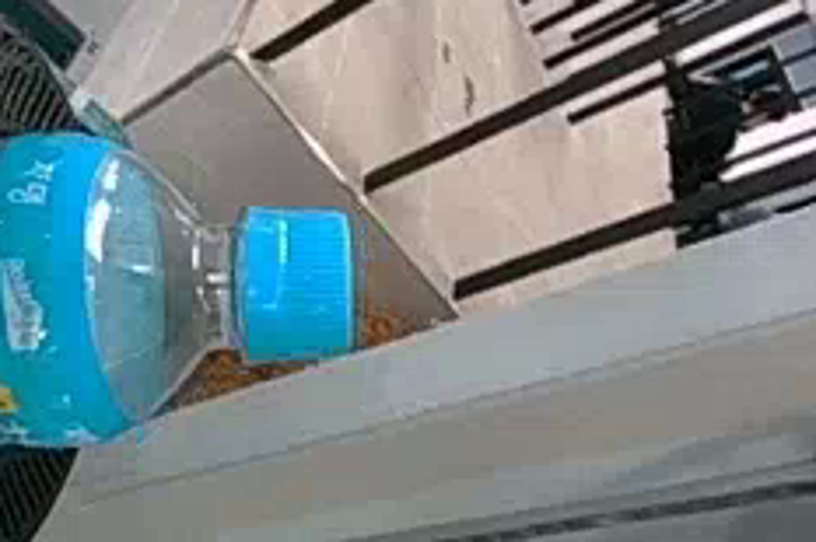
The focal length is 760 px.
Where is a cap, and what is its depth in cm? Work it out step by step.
Position in the image: (295, 250)
Edges: (295, 211), (295, 358)
Size in the image = 358 − 211 = 147 px
True size ≈ 3.2 cm
Distance = focal length × true size ÷ size in the image = 760 × 3.2 ÷ 147 = 16.5 cm
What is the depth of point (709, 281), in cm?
23.3
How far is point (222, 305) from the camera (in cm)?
16.8
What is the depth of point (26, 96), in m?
0.17
